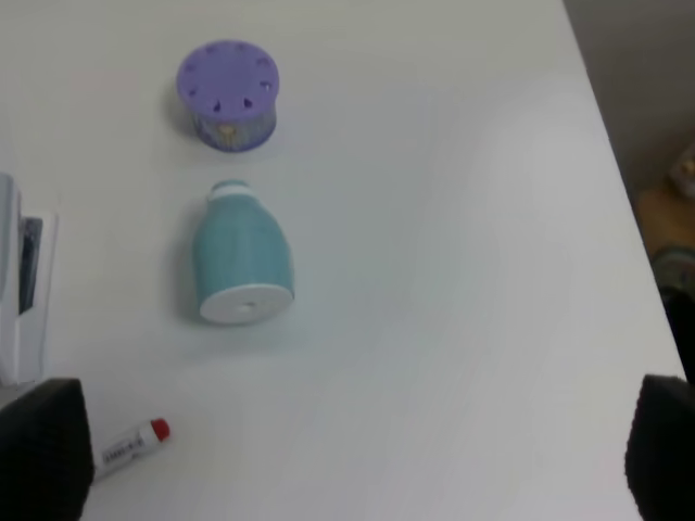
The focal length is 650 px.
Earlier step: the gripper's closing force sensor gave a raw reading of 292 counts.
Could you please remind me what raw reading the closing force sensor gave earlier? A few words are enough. 292 counts
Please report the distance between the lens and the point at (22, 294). roughly 445 mm
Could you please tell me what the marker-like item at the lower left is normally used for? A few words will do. Writing or drawing
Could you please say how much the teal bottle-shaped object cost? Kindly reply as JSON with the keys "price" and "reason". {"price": null, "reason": "The price can't be told from the photo."}
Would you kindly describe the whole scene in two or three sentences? A white tabletop holds a few small items, all towards the left: a round container with a purple top, a teal bottle-shaped object with a white base, a white marker with a red end, and a partly visible white and grey object at the edge. Two black gripper fingers show at the lower corners. The right side of the table is clear, with a darker, blurry area beyond its edge.
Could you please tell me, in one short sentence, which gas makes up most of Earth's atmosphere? Nitrogen makes up most of Earth's atmosphere.
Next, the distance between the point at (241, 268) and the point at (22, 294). roughly 166 mm
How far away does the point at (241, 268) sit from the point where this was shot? roughly 391 mm
